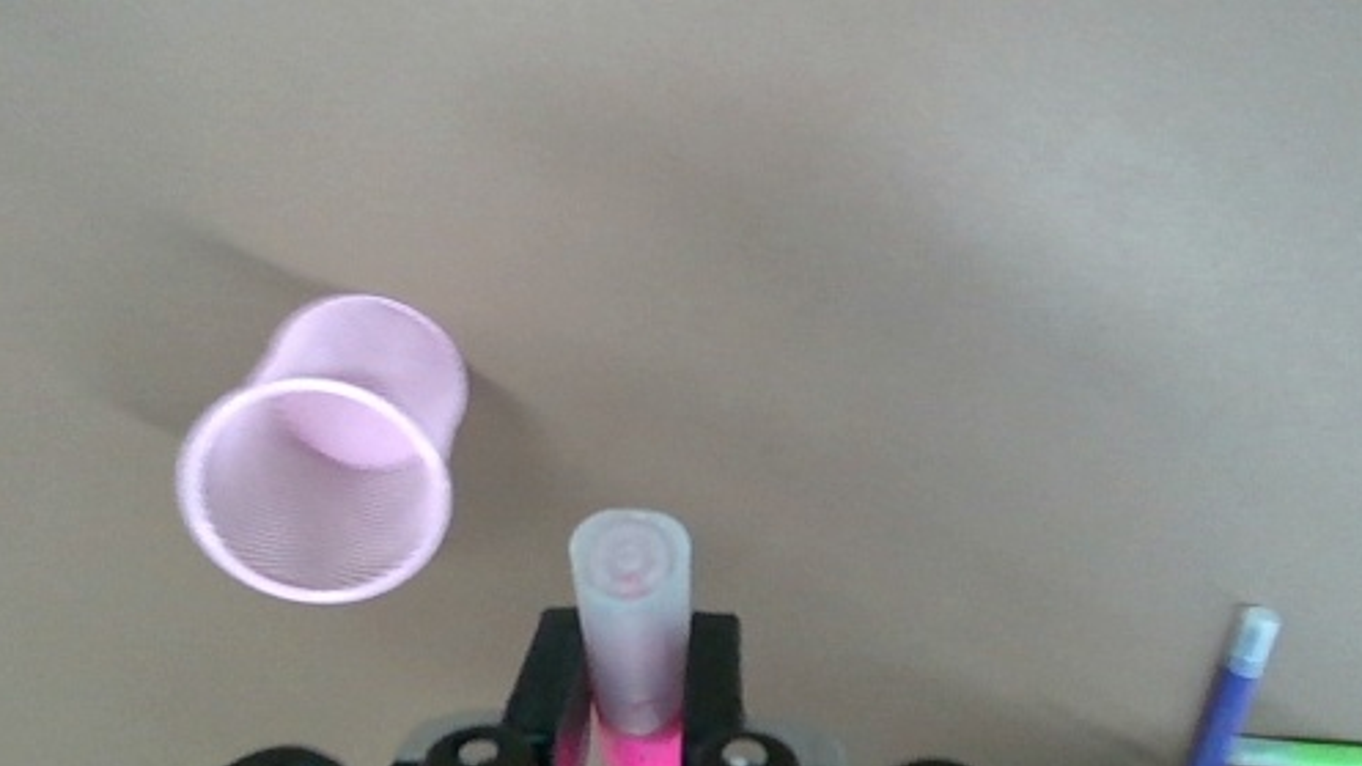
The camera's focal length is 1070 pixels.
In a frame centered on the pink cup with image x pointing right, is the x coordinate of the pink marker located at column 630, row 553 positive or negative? positive
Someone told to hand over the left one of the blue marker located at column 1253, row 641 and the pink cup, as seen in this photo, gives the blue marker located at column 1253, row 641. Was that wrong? yes
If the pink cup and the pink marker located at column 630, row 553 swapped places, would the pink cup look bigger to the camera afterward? yes
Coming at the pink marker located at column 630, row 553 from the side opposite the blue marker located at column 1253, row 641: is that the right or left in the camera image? left
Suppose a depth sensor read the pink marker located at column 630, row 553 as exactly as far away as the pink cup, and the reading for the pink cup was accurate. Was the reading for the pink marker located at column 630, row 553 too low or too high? too high
